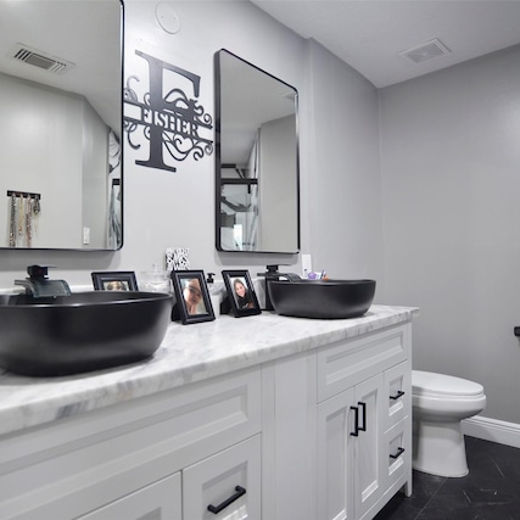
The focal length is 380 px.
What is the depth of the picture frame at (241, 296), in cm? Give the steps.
Edges: (236, 269), (246, 316)
Actual span ≈ 20.7 cm
Span in pixels = √((246 − 236)² + (316 − 269)²) = 48 px
Depth = focal length × actual span ÷ span in pixels = 380 × 20.7 ÷ 48 = 163.9 cm
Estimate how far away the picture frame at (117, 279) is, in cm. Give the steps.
Edges: (92, 281), (137, 281)
Actual span ≈ 15.5 cm
Span in pixels = 137 − 92 = 45 px
Depth = focal length × actual span ÷ span in pixels = 380 × 15.5 ÷ 45 = 130.9 cm
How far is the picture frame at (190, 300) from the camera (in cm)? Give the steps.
Edges: (192, 269), (192, 323)
Actual span ≈ 20.5 cm
Span in pixels = 323 − 269 = 54 px
Depth = focal length × actual span ÷ span in pixels = 380 × 20.5 ÷ 54 = 144.3 cm
